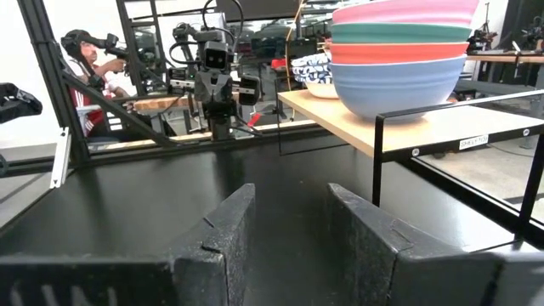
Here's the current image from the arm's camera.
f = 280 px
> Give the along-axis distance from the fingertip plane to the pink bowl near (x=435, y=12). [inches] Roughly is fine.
About 7 inches, forward only.
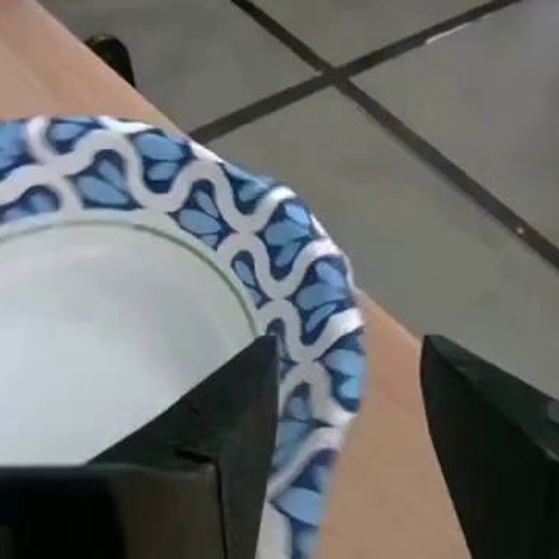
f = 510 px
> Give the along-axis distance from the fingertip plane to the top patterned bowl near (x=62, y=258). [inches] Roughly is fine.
About 3 inches, forward only.
